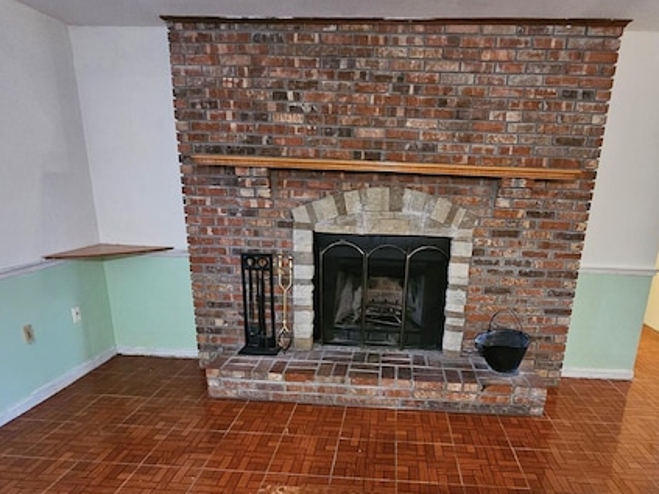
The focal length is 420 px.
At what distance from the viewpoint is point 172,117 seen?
2981 mm

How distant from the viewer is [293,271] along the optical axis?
2908 mm

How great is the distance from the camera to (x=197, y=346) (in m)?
3.19

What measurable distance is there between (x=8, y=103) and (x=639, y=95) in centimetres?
364

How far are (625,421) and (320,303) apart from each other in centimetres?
207

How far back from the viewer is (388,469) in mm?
1902

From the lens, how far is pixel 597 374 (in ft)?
9.25

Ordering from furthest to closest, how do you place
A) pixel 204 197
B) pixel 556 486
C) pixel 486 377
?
pixel 204 197, pixel 486 377, pixel 556 486

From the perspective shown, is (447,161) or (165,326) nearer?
(447,161)

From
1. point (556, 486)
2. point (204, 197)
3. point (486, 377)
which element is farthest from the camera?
point (204, 197)

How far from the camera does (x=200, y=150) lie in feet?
9.51

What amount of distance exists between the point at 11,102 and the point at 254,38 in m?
1.36

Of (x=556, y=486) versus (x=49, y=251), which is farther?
(x=49, y=251)

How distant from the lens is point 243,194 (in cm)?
288

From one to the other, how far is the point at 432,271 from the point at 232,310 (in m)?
1.42

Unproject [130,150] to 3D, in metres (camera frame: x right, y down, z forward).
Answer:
(-1.32, -0.62, 3.08)

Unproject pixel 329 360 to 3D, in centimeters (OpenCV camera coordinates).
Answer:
(1, 76, 273)

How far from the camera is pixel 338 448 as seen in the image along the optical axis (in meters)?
2.09

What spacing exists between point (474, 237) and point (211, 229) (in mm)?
1755

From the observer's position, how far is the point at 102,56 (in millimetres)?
3029

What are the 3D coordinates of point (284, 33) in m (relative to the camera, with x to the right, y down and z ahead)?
(-0.25, -1.24, 2.69)

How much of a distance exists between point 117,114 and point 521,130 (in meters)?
2.60

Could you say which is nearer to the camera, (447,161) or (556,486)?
(556,486)
